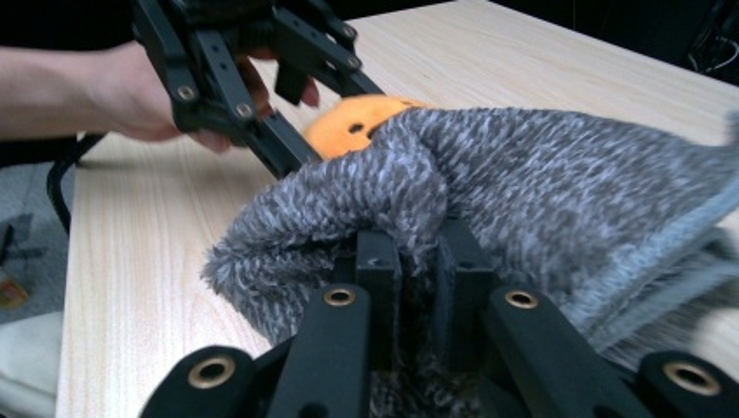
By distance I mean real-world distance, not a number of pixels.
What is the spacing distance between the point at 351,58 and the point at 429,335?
0.152 meters

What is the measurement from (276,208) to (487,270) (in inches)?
2.07

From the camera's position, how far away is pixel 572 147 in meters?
0.102

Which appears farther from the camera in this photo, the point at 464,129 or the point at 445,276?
the point at 464,129

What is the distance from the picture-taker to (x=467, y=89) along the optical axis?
1.293 ft

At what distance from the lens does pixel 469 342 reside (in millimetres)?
74

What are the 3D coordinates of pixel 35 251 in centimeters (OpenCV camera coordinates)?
(-102.5, 13.2, 115.6)

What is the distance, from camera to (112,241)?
248 millimetres

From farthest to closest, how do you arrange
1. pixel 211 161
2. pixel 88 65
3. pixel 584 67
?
1. pixel 584 67
2. pixel 211 161
3. pixel 88 65

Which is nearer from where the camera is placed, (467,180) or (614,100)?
(467,180)

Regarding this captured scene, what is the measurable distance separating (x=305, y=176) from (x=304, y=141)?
0.061m

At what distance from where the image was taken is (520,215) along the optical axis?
9.4cm

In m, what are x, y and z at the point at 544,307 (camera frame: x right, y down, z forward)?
(0.030, 0.017, 0.065)

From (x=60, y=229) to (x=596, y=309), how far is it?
155.4 centimetres

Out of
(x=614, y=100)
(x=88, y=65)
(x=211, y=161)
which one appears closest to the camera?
(x=88, y=65)

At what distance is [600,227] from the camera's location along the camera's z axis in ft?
0.285

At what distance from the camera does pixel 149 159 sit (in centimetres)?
31.7

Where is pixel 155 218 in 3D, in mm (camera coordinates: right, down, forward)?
(-149, 7, 263)

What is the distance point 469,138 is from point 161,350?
18.4 centimetres

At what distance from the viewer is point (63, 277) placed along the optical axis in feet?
3.532

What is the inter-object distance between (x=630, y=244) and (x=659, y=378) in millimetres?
40

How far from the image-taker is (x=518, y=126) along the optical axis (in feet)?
0.338

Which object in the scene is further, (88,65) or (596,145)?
(88,65)
